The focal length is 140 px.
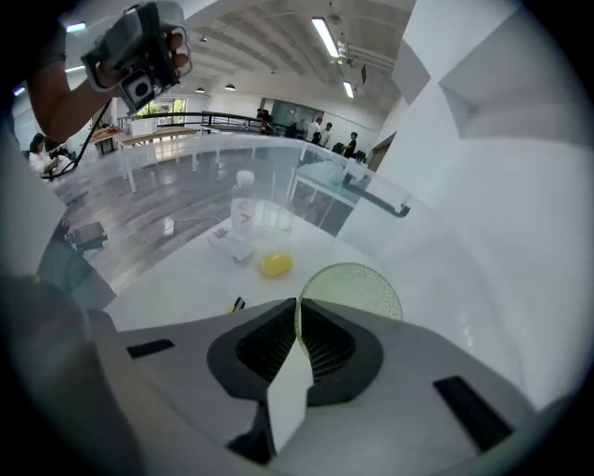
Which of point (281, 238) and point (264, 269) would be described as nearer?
point (264, 269)

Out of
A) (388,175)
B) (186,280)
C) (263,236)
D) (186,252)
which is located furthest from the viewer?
(388,175)

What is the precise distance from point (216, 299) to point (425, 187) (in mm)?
755

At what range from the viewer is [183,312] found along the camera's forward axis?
21.0 cm

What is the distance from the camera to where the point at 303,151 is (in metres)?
0.300

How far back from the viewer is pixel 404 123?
0.535 m

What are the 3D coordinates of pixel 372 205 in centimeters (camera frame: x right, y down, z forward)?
(18.7, -7.4, 33.5)

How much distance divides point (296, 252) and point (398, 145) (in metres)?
0.767

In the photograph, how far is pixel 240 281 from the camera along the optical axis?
12.12 inches

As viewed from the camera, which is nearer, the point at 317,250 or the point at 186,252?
the point at 186,252

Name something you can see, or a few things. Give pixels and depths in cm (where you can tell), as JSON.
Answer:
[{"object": "table", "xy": [176, 272], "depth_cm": 26.0}, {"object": "cup", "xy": [357, 286]}, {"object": "clear bottle", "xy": [244, 215]}]

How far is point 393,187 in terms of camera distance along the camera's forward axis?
10.73 inches

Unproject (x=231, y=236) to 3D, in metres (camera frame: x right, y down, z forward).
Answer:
(-0.183, 0.005, 0.351)

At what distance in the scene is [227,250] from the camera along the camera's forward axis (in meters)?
0.320

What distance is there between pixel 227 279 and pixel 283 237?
22.3 cm

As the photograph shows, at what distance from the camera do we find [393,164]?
0.612 meters

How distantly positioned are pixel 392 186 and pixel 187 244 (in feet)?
1.759

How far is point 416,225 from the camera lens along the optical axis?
298 mm
